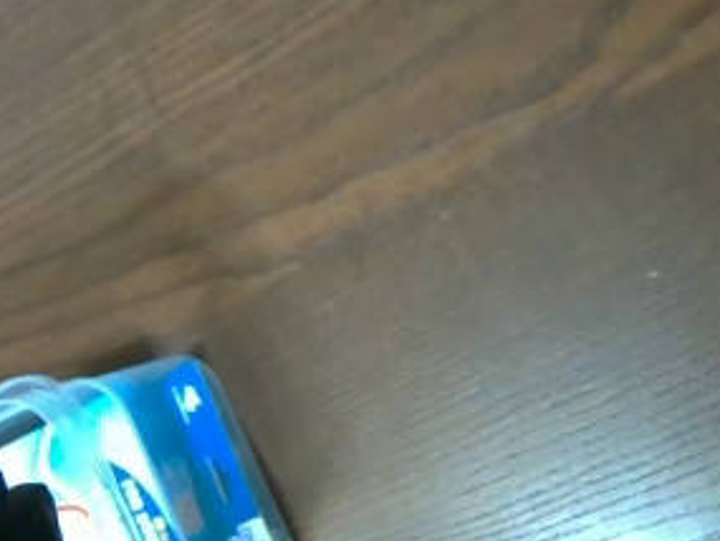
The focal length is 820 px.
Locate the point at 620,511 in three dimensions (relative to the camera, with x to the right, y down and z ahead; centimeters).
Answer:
(9.8, 9.1, 29.8)

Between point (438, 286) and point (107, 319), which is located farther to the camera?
point (107, 319)

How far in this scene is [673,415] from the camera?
287mm

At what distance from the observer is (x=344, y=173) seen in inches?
12.77

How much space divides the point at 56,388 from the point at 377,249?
0.401ft

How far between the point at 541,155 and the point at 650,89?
0.045 metres

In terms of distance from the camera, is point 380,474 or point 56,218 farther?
point 56,218

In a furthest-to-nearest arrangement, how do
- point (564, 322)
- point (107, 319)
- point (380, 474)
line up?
point (107, 319), point (380, 474), point (564, 322)

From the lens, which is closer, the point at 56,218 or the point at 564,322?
the point at 564,322

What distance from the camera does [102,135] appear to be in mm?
364

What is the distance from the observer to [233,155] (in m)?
0.342

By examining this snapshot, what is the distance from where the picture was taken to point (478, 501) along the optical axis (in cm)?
31.9

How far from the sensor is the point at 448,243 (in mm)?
312

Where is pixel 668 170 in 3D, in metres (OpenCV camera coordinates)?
(0.109, -0.035, 0.278)

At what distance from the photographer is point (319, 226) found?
0.331 meters

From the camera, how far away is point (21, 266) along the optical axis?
38.8 centimetres

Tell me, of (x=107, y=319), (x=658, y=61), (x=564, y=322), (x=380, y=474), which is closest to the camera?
(x=658, y=61)

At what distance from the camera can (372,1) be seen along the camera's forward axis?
1.025 ft

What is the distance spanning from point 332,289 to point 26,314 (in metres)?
0.150

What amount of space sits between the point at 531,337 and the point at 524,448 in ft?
0.143

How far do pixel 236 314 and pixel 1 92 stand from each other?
147 mm

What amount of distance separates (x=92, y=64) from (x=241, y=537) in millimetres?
206

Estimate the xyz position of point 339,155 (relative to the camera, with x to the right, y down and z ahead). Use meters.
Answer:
(-0.007, -0.045, 0.325)
